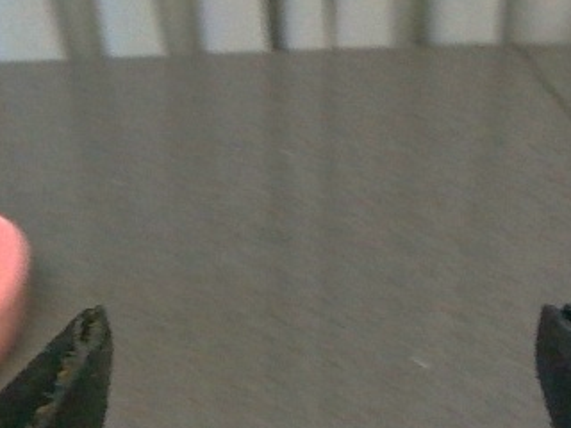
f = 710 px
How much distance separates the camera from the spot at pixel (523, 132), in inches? 23.5 inches
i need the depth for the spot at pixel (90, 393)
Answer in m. 0.090 meters
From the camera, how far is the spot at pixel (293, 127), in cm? 61.2 centimeters
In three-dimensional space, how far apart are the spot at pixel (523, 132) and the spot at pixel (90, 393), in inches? 22.1 inches
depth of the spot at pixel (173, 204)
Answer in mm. 521 millimeters
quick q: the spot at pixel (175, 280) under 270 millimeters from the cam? no
